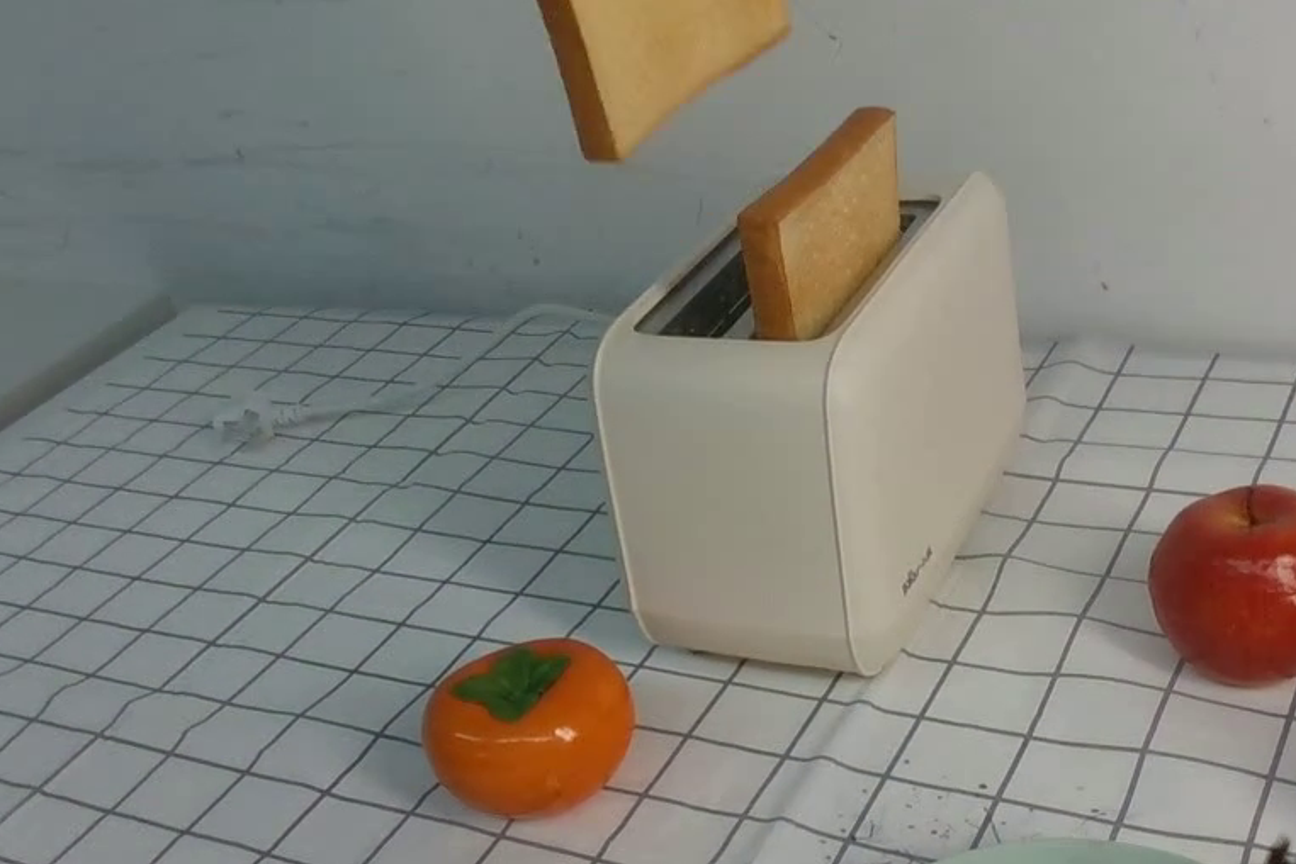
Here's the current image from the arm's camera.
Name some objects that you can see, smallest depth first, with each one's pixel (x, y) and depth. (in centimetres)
- orange persimmon: [539, 727]; 61.5 cm
- bread slice: [821, 233]; 61.8 cm
- white toaster: [788, 503]; 62.0 cm

